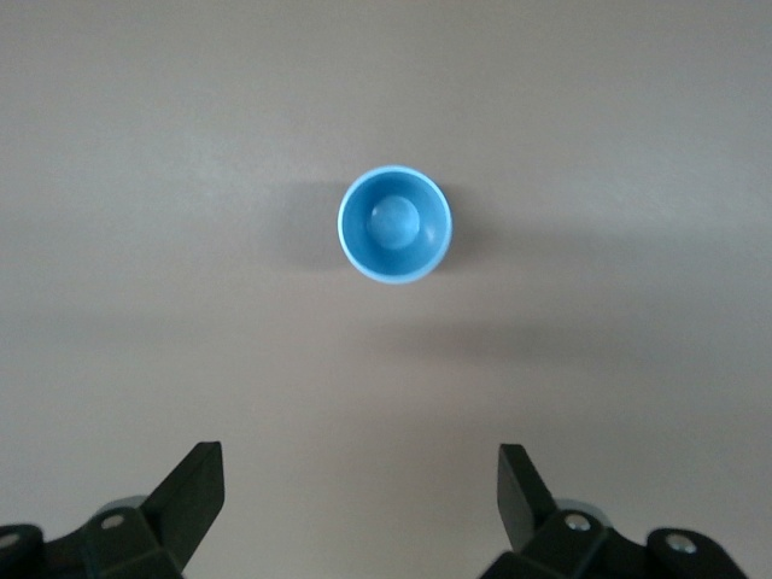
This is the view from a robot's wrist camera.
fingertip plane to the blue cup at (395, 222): 26cm
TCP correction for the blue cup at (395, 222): 1cm right, then 10cm up
